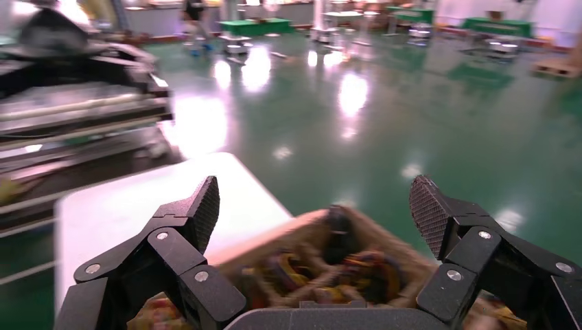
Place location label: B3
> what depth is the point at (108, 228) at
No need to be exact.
80 cm
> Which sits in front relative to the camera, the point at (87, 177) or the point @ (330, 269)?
the point @ (330, 269)
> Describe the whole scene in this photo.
Two black gripper fingers reach in from the bottom of the view, above a divided brown container holding colorful wire-like items, with a white surface beside it. Behind them is a large room with a shiny green floor reflecting bright lights. Green-topped tables and part of a person can be seen in the blurry background.
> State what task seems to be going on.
Possibly picking or sorting wire-like items
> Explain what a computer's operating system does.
It manages the computer's hardware and lets other programs run on it.
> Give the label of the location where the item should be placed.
B3
